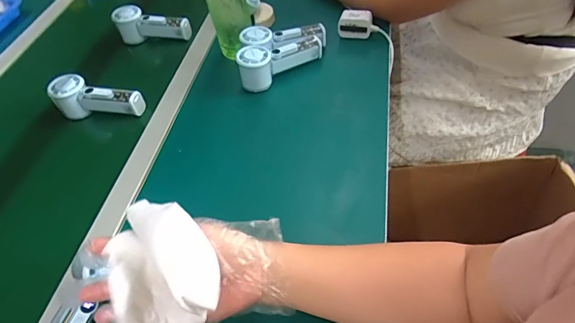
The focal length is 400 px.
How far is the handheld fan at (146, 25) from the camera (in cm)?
82.2
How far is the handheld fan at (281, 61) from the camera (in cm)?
69.7
